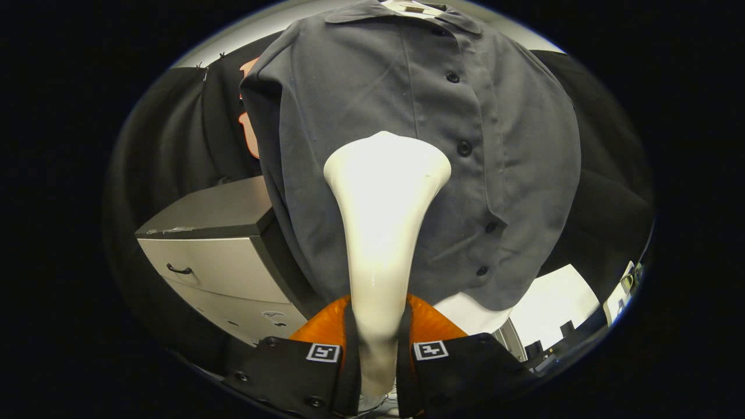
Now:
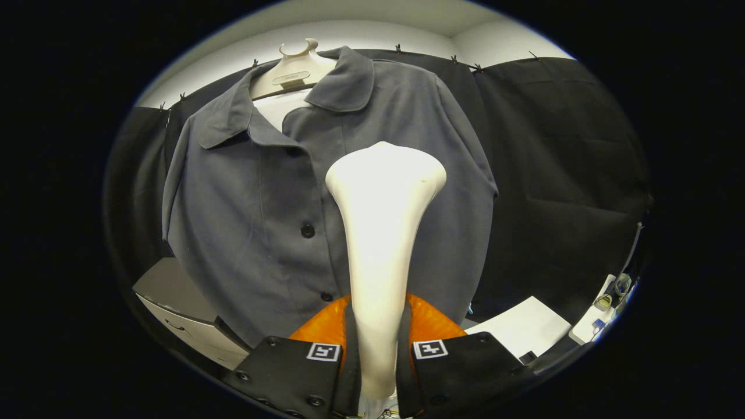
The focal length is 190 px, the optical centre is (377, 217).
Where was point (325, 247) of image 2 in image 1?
[472, 97]
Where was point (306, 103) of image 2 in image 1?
[436, 19]
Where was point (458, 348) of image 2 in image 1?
on the gripper
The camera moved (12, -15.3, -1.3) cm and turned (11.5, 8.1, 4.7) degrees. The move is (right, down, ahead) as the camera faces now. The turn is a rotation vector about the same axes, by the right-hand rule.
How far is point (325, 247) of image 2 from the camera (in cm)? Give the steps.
Same point in image 1: (472, 97)
Lens distortion: too large to triangulate
Depth ≈ 19.1 cm
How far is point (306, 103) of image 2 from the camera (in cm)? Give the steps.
Same point in image 1: (436, 19)
Lens distortion: too large to triangulate
Depth ≈ 16.6 cm
